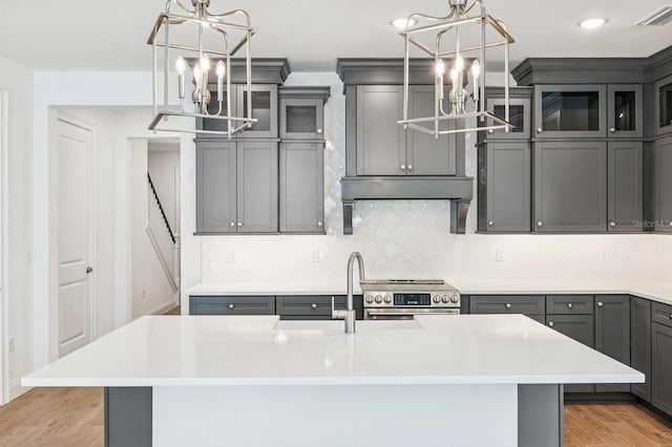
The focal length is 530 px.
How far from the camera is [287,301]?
3.97 m

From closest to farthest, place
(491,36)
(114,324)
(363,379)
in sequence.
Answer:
1. (363,379)
2. (491,36)
3. (114,324)

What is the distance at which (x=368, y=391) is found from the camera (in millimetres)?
2127

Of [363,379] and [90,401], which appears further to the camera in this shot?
[90,401]

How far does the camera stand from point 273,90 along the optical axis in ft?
13.8

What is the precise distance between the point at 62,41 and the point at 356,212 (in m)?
2.54

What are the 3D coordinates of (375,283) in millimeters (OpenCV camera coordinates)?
(310, 475, 4141)

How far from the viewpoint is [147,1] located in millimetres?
2994

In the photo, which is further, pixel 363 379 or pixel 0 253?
pixel 0 253

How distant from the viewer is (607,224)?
4.22 meters

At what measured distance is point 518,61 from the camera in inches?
167

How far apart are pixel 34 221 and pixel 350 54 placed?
9.84 ft

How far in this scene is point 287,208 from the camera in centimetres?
426

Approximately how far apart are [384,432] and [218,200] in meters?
2.60

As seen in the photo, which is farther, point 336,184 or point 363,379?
point 336,184

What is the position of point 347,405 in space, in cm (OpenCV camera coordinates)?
(4, 74, 213)

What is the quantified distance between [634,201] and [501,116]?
4.11 feet

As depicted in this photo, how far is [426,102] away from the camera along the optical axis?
13.7 feet

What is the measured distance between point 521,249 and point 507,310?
74cm

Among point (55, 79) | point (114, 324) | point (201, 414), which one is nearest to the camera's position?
point (201, 414)

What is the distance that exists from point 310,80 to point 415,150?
113 centimetres

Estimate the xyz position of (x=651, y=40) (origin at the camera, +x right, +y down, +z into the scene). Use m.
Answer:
(2.23, -1.29, 3.72)

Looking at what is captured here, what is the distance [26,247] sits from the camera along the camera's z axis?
439cm
